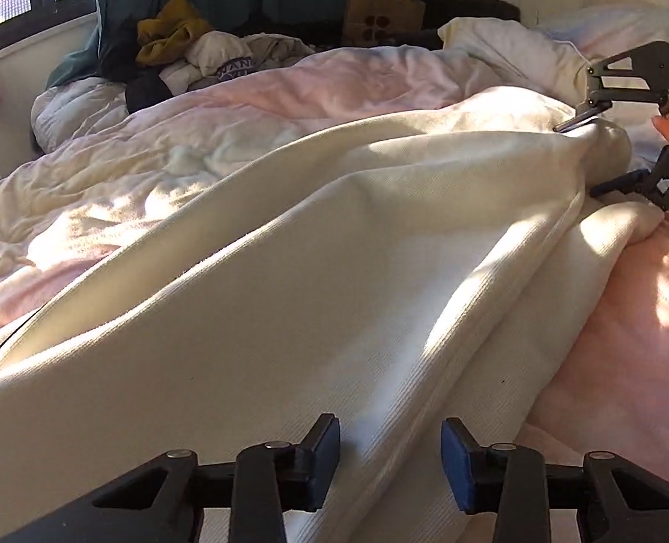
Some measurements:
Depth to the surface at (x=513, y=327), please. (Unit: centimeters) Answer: about 18.1cm
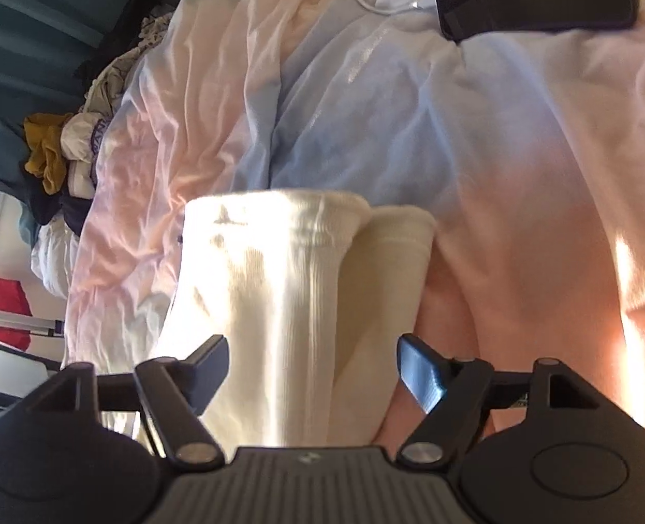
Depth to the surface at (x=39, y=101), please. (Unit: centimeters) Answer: about 109.5cm
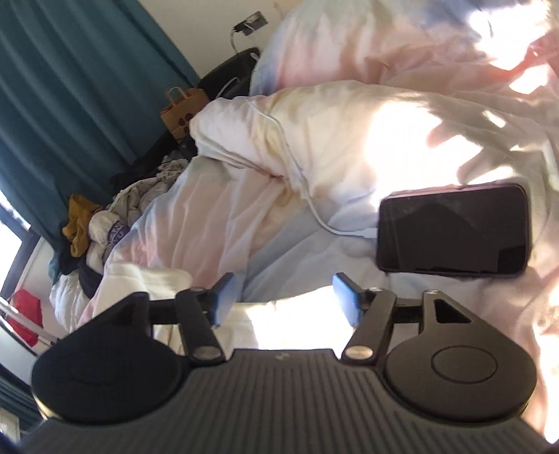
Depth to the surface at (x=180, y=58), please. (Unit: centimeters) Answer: about 148.2cm
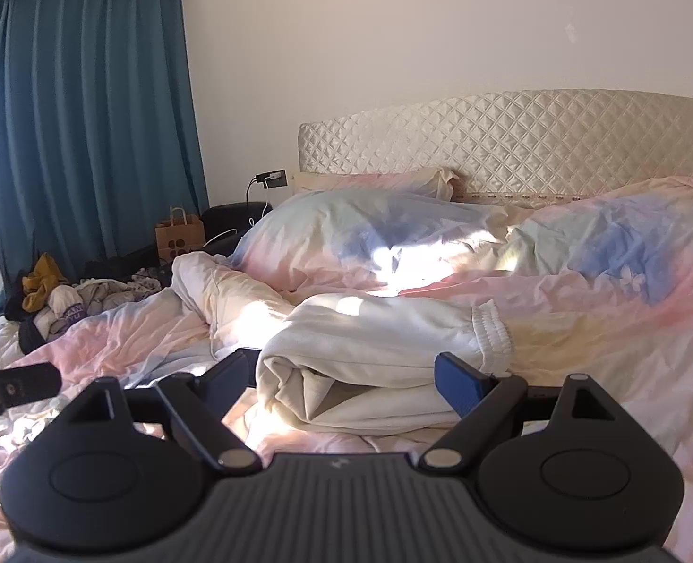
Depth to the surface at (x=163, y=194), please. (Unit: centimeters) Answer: about 190.3cm
